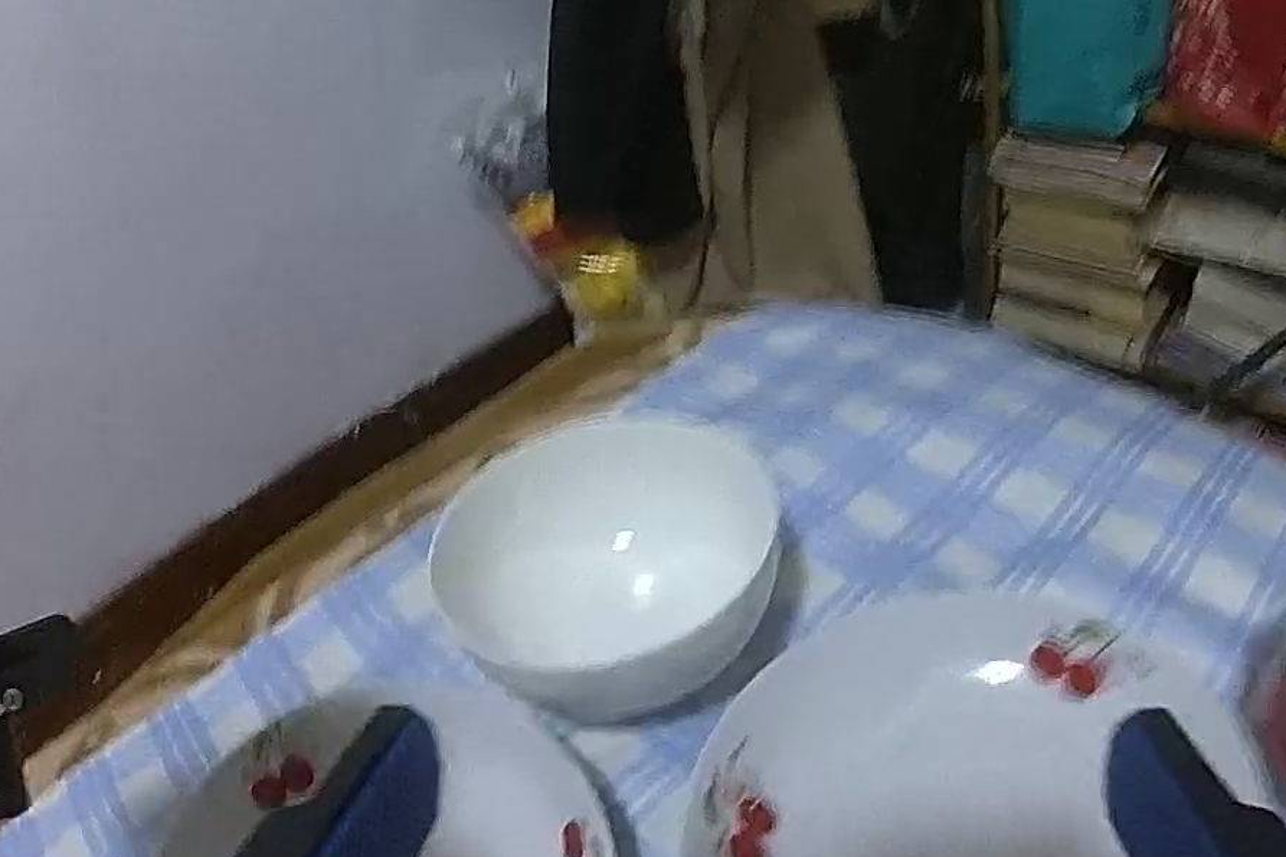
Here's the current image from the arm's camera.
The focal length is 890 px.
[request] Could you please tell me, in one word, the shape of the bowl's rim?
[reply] Round
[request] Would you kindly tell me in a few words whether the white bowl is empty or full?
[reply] It is empty.
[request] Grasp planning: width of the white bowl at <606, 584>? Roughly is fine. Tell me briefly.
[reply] Probably around 13 cm.
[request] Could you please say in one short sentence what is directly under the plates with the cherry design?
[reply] A blue and white checked tablecloth is under the plates.
